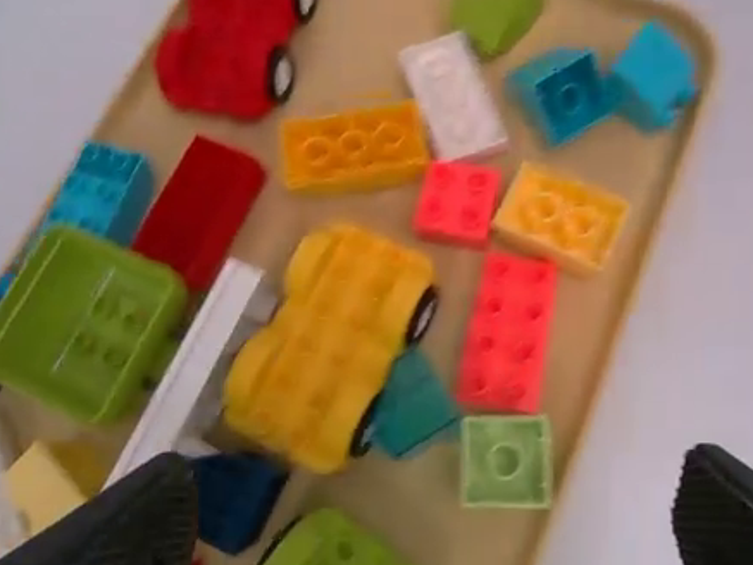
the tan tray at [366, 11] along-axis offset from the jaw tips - 29.9 cm
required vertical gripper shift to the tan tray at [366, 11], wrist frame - 2.7 cm up
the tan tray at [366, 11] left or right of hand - left
